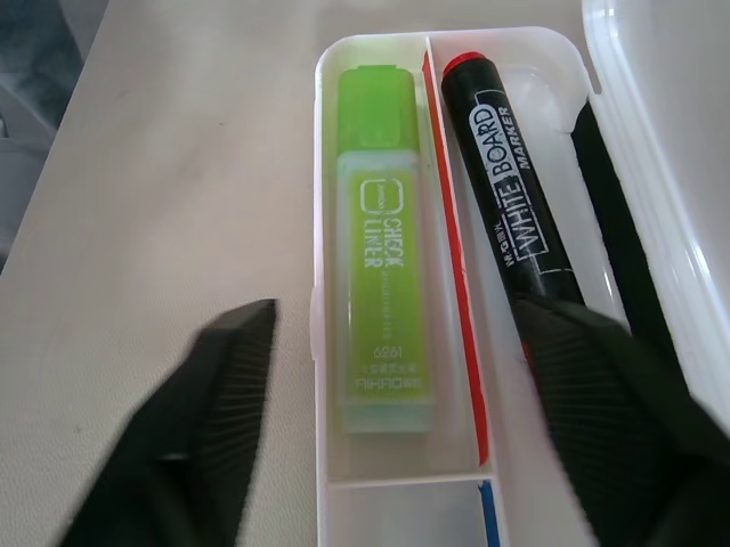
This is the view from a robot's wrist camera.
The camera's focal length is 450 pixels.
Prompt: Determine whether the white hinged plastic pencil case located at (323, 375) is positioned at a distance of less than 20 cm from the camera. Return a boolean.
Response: True

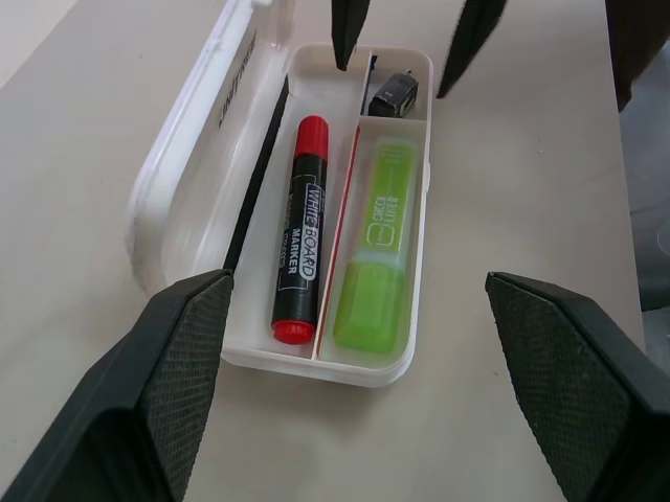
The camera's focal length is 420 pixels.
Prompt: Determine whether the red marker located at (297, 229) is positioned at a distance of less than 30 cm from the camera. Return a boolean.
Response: True

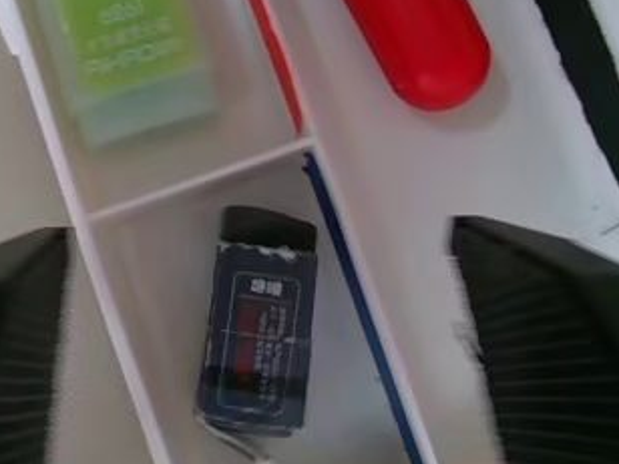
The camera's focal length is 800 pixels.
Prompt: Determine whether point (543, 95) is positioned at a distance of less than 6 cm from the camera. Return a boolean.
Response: False

